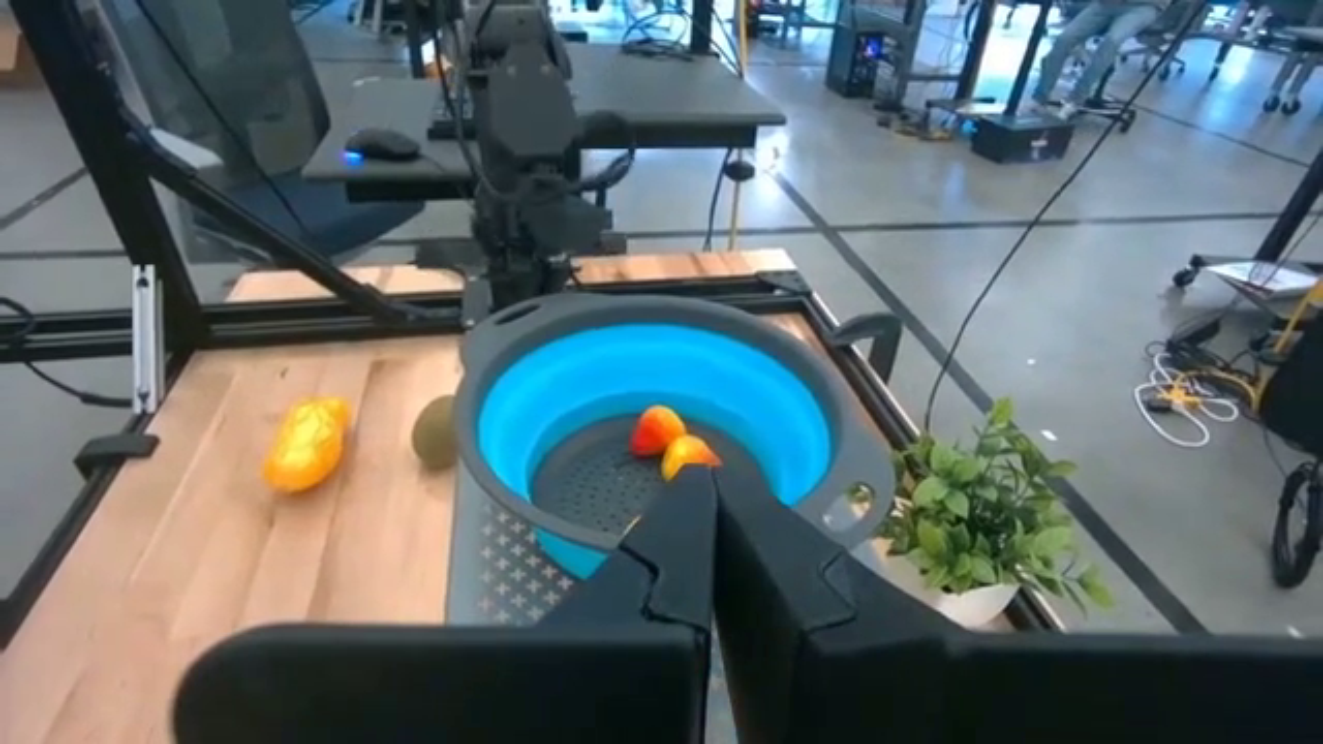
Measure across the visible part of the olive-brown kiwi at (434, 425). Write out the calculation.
Actual size ≈ 6.3 cm
Edges: (434, 399), (434, 468)
Size in the image = 468 − 399 = 69 px
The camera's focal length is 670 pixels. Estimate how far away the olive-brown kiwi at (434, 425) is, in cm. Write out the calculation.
Depth = focal length × actual size / size in the image = 670 × 6.3 / 69 = 61.2 cm
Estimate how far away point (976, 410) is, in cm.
212.4
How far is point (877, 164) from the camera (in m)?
3.955
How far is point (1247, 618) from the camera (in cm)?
152.9
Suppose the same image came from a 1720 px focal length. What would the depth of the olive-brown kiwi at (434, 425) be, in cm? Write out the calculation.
Depth = focal length × actual size / size in the image = 1720 × 6.3 / 69 = 157.0 cm
